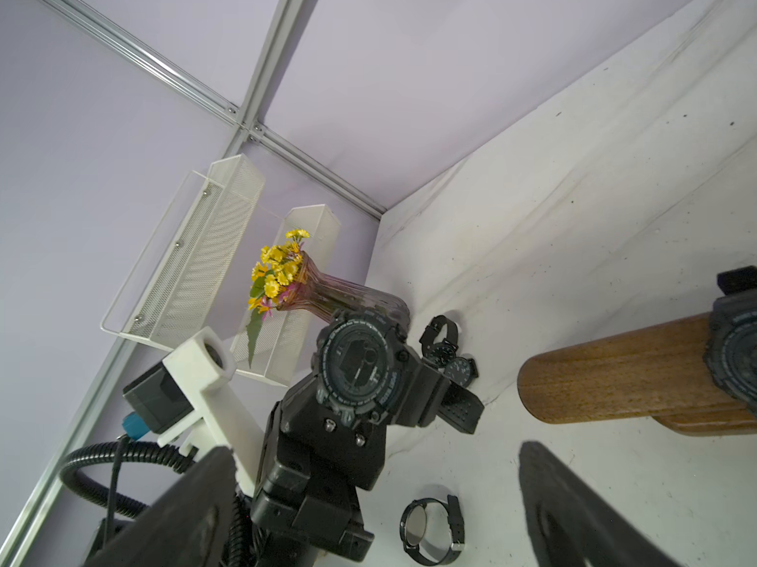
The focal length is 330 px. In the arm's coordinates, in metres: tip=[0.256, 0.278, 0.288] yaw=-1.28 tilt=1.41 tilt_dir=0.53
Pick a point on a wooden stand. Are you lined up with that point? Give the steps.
Wooden stand: at (641, 372)
Where the gripper would land, going straight down: (738, 564)
Gap right in the image ~ 0.029 m, ignoring height (the point only appears left of the landing spot because of the viewpoint)
Gap up in the image ~ 0.078 m
Image right, in the arm's axes = (cos(yaw), sin(yaw)) = (cos(-1.28), sin(-1.28)) = (0.287, -0.958)
Image up, in the arm's axes = (-sin(yaw), cos(yaw)) = (0.958, 0.287)
Move = gap right * image right + gap up * image up = 0.029 * (0.287, -0.958) + 0.078 * (0.958, 0.287) = (0.083, -0.005) m
New position = tip + move = (0.256, 0.278) + (0.083, -0.005) = (0.339, 0.273) m
Distance to move = sqrt(0.083**2 + (-0.005)**2) = 0.083 m
Lined up (within 0.02 m)? 0.083 >= 0.02, so no
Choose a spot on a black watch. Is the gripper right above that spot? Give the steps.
Black watch: at (413, 520)
Where the gripper would land, going straight down: (738, 564)
Gap right in the image ~ -0.274 m
Gap up in the image ~ 0.063 m
Image right, in the arm's axes = (cos(yaw), sin(yaw)) = (cos(-1.28), sin(-1.28)) = (0.287, -0.958)
Image up, in the arm's axes = (-sin(yaw), cos(yaw)) = (0.958, 0.287)
Move = gap right * image right + gap up * image up = -0.274 * (0.287, -0.958) + 0.063 * (0.958, 0.287) = (-0.018, 0.281) m
New position = tip + move = (0.256, 0.278) + (-0.018, 0.281) = (0.238, 0.559) m
Distance to move = sqrt((-0.018)**2 + 0.281**2) = 0.282 m
Lined up (within 0.02 m)? 0.282 >= 0.02, so no
